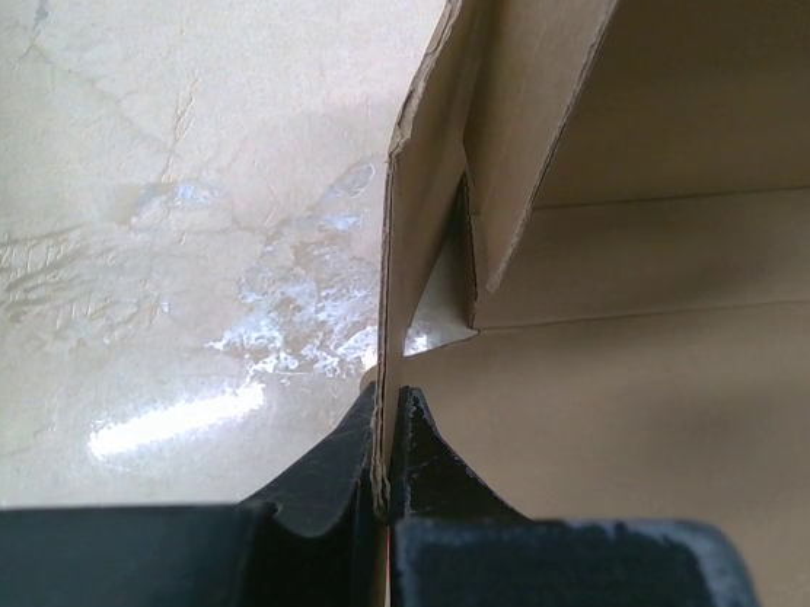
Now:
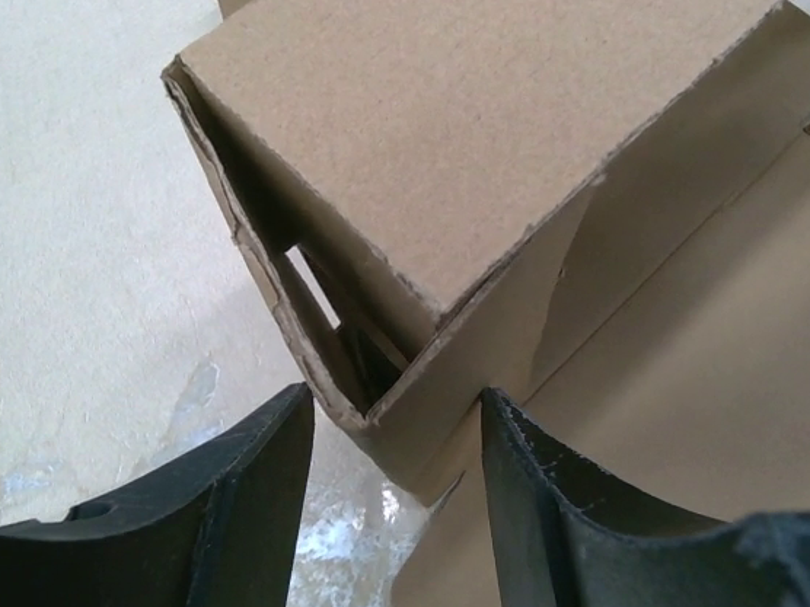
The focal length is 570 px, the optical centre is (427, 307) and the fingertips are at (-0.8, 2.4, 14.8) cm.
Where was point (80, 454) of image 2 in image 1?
[241, 192]
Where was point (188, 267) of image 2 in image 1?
[379, 70]
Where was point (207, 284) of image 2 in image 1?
[390, 93]
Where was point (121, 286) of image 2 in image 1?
[317, 61]
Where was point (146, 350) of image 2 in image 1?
[320, 128]
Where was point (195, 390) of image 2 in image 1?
[349, 181]
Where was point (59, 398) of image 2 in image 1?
[238, 137]
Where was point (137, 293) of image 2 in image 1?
[328, 74]
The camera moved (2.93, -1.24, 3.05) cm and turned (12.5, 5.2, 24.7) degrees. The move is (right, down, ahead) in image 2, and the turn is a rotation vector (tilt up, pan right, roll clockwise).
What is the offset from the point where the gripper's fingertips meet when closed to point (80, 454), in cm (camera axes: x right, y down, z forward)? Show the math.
Match in image 1: (241, 192)
Lens distortion: small
Without the rotation = (241, 192) rotated by (-12.5, -5.2, -24.7) degrees = (179, 414)
Shift in x = 179 - 80 = 99 px
Pixels from centre = 179 - 427 = -248 px
Depth = (focal length * move right - pixels from centre * move ahead) / shift = (570 * 2.93 - (-248) * 3.05) / 99 = (1670.1 - (-756.4)) / 99 = 2426.5 / 99 = 24.5 cm
Right of the camera ~ -15.1 cm
Down from the camera ~ 6.4 cm
Offset = (right, down, depth) - fingertips = (-15.1, 6.4, 24.5) - (-0.8, 2.4, 14.8) = (-14.3, 4.0, 9.7) cm
Between the fingers? no
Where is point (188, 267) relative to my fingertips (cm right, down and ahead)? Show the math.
Match in image 1: (379, 70)
Lens distortion: small
Without the rotation = (379, 70) rotated by (-12.5, -5.2, -24.7) degrees = (266, 249)
Shift in x = 266 - 188 = 78 px
Pixels from centre = 266 - 427 = -161 px
Depth = (focal length * move right - pixels from centre * move ahead) / shift = (570 * 2.93 - (-161) * 3.05) / 78 = (1670.1 - (-491.05)) / 78 = 2161.15 / 78 = 27.7 cm
Right of the camera = (x - centre x) * depth / focal length = (188 - 427) * 27.7 / 570 = -11.6 cm
Down from the camera = (y - centre y) * depth / focal length = (267 - 307) * 27.7 / 570 = -1.9 cm
Offset = (right, down, depth) - fingertips = (-11.6, -1.9, 27.7) - (-0.8, 2.4, 14.8) = (-10.8, -4.3, 12.9) cm
Between the fingers? no
